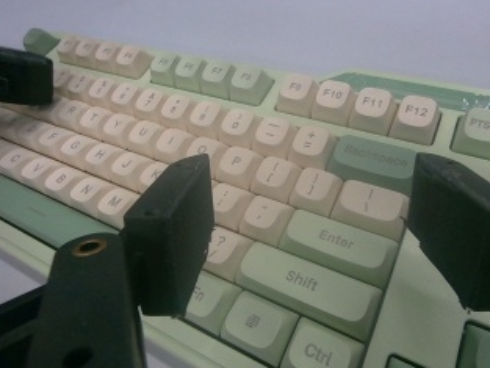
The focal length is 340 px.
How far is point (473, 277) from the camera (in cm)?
7.2
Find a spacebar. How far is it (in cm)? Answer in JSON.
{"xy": [28, 210], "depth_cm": 15.7}
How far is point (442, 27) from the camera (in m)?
0.233
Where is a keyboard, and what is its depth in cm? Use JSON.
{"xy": [323, 293], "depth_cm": 11.3}
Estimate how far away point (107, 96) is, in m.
0.191
